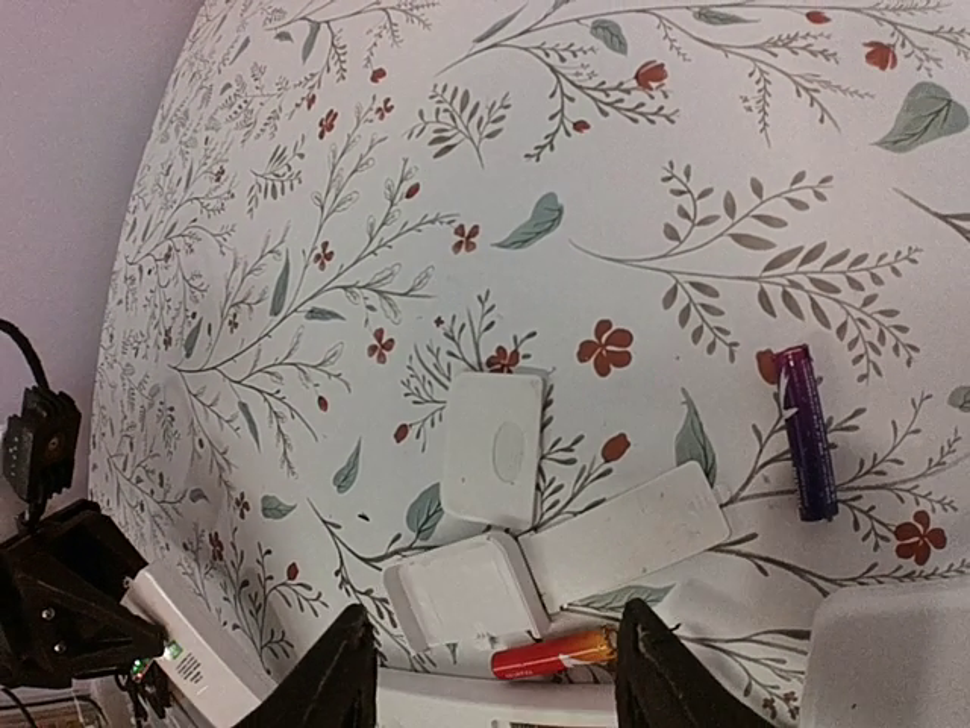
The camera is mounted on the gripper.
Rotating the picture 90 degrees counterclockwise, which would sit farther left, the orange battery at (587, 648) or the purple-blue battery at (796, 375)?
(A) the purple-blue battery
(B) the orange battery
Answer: A
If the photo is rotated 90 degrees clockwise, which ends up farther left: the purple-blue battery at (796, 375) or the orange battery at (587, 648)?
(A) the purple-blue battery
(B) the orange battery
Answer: B
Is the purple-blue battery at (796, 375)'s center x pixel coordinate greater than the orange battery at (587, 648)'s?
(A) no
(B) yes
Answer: B
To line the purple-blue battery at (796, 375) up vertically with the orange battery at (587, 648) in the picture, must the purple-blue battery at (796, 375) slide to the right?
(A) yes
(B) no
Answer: B
